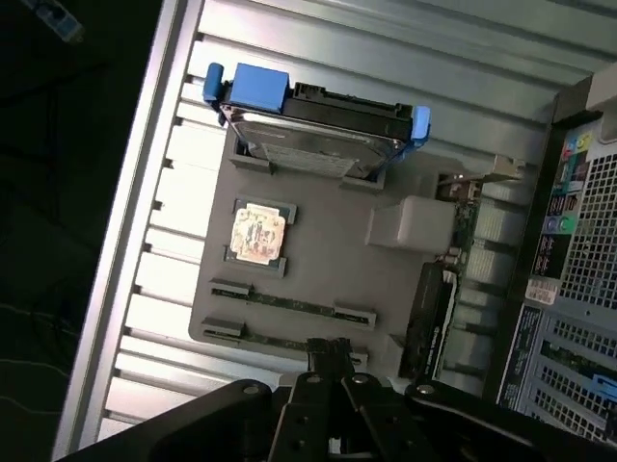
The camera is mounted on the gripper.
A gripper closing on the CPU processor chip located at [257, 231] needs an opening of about 4.3 cm.
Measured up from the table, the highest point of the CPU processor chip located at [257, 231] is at 2.4 cm.
